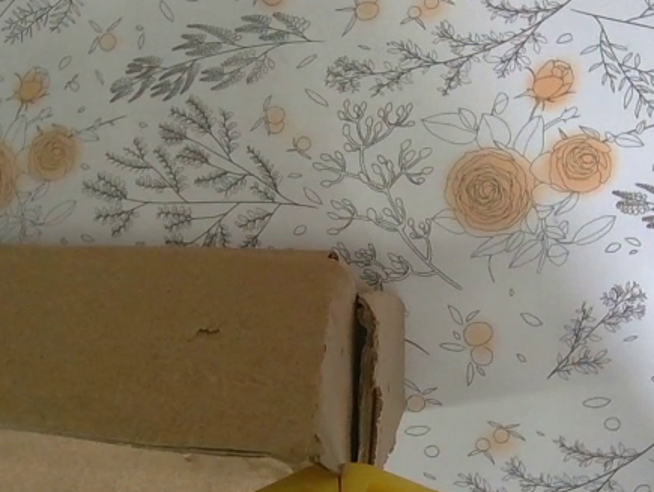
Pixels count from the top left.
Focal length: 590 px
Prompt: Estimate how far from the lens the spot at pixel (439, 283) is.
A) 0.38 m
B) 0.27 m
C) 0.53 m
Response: B)

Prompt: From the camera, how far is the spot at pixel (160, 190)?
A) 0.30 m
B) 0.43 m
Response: A)

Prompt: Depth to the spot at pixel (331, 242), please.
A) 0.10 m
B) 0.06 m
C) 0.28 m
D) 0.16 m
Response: C)

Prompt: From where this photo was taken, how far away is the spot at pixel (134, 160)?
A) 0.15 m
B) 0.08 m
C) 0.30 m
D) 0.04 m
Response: C)

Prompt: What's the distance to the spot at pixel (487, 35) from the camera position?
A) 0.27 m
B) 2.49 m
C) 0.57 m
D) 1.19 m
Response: A)

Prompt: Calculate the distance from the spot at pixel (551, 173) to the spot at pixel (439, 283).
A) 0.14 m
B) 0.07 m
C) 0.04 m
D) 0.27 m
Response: B)

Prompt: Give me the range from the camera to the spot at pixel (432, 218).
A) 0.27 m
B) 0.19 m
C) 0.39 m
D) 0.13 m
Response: A)

